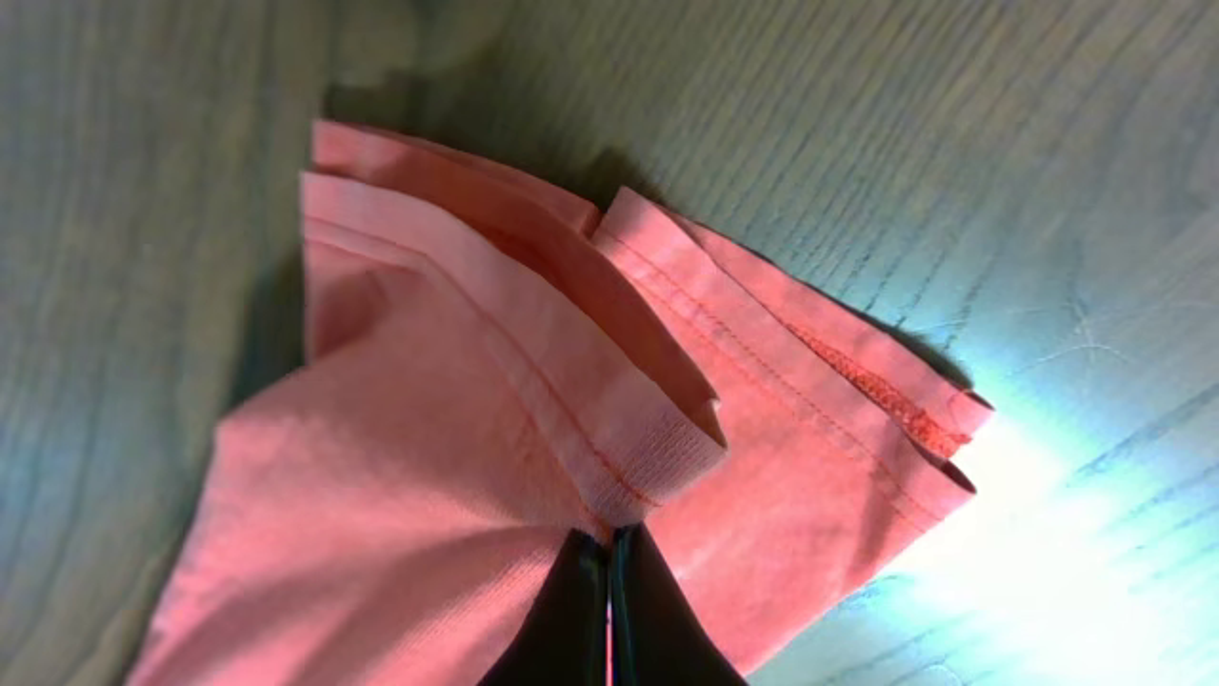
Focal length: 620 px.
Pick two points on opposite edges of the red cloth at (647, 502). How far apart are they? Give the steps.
Actual span ≈ 21.5 cm
Endpoints: (244, 404), (886, 560)
Apparent span = √((886 - 244)² + (560 - 404)²) = 661 px
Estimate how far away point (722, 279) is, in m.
0.18
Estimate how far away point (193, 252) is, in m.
0.19
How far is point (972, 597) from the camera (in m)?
0.21
